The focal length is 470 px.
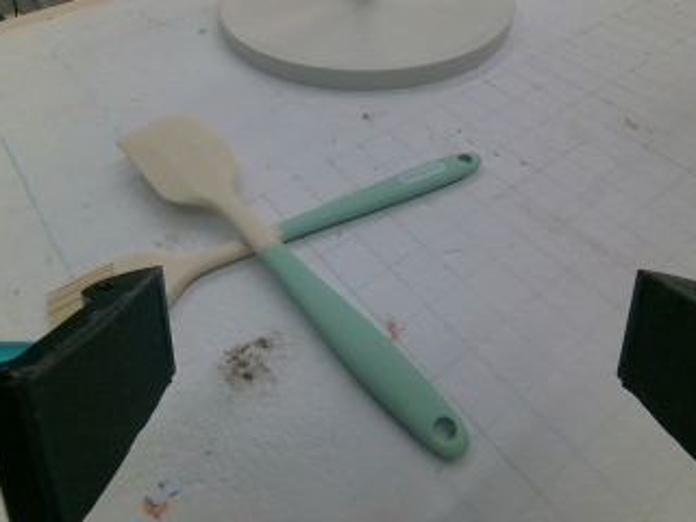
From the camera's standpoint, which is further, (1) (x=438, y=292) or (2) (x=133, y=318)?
(1) (x=438, y=292)

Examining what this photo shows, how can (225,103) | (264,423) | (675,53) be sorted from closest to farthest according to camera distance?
(264,423), (225,103), (675,53)

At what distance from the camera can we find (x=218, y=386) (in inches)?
6.60

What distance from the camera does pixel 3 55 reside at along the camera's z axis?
0.315 meters

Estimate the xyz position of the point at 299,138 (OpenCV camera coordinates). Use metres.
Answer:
(-0.026, -0.066, 0.253)

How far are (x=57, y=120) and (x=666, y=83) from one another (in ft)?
1.182

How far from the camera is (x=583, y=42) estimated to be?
0.312m

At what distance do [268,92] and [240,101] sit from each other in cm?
1.8

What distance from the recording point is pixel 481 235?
0.209 m

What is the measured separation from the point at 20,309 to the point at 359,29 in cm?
25.0

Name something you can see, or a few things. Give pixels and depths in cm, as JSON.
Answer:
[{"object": "teal handle", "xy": [355, 336], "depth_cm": 17.1}]

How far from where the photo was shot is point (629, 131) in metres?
0.253

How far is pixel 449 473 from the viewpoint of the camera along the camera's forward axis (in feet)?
0.490

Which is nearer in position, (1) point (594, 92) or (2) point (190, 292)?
(2) point (190, 292)

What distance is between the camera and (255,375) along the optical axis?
0.559 feet

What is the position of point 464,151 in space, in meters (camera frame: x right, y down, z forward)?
(0.060, -0.057, 0.245)

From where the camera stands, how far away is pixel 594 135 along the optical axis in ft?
0.826

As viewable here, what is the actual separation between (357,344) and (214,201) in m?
0.092
